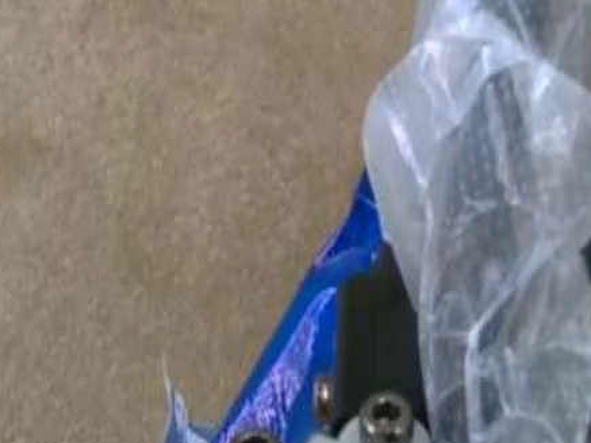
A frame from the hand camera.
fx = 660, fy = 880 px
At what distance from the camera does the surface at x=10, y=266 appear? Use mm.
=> 465 mm.
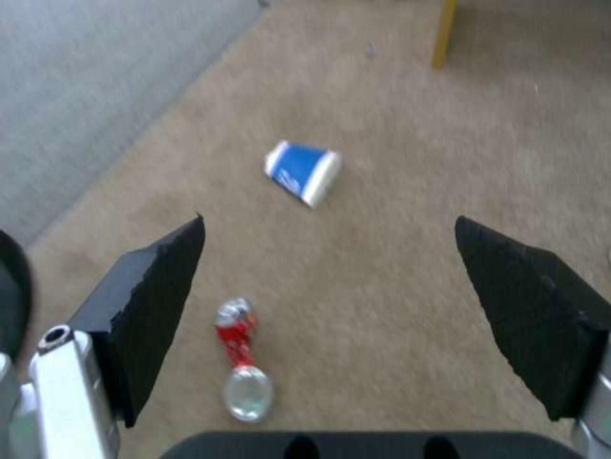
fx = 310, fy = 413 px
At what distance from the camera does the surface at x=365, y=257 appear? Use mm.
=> 472 mm.
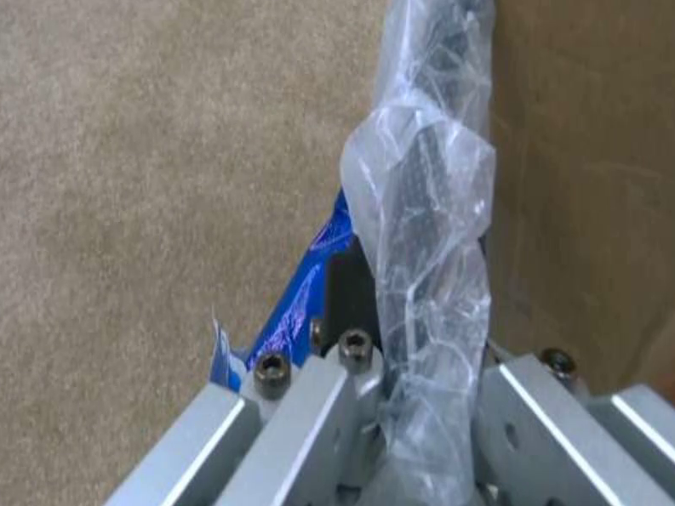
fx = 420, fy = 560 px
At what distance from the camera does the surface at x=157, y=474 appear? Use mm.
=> 68 mm.
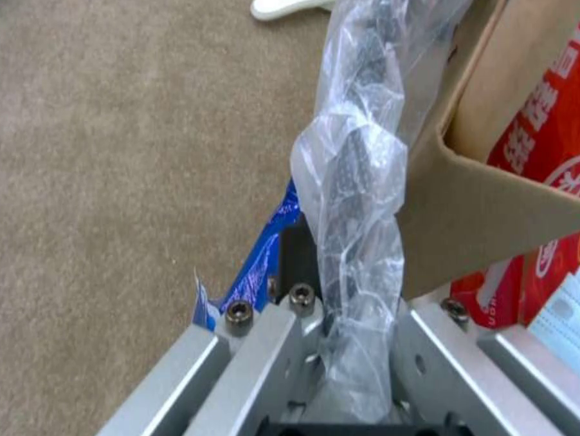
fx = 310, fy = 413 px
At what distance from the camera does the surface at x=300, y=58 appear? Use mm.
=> 547 mm.
